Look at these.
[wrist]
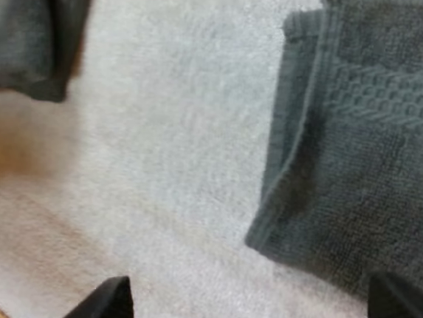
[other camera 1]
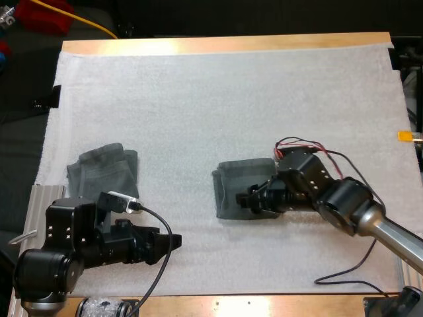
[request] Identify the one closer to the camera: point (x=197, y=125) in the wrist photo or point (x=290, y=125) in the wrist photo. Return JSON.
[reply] {"value": "point (x=290, y=125) in the wrist photo"}
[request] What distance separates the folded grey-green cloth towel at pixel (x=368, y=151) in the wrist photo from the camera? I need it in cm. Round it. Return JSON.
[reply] {"value_cm": 22}
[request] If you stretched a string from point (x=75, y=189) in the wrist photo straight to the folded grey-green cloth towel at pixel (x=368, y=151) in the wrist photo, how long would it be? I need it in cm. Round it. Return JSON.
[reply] {"value_cm": 23}
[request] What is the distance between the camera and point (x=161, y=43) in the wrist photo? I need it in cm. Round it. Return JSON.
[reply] {"value_cm": 30}
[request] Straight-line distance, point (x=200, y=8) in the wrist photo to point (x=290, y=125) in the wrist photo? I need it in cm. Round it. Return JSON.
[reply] {"value_cm": 10}
